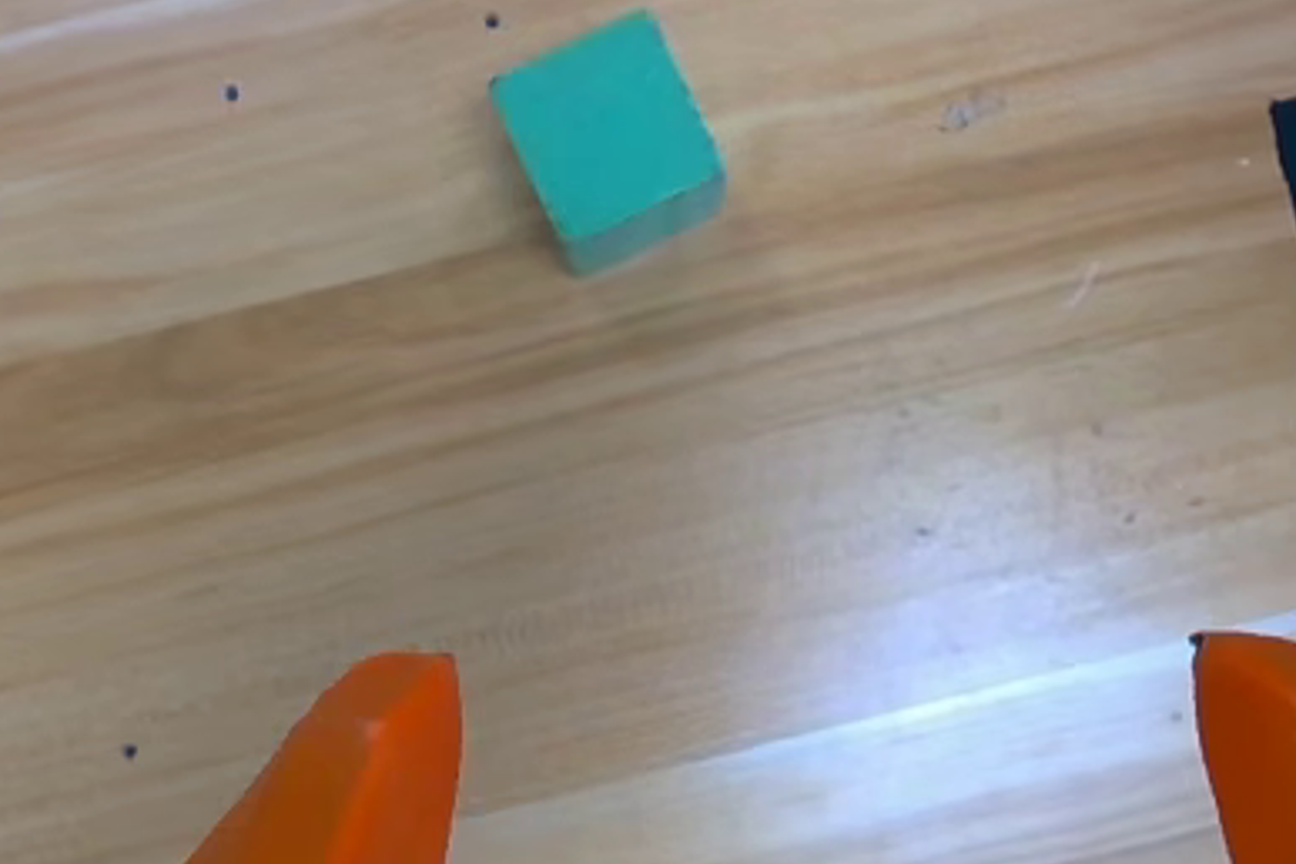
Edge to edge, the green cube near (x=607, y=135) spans 4.2 centimeters.
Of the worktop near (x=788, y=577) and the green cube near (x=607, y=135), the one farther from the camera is the worktop.
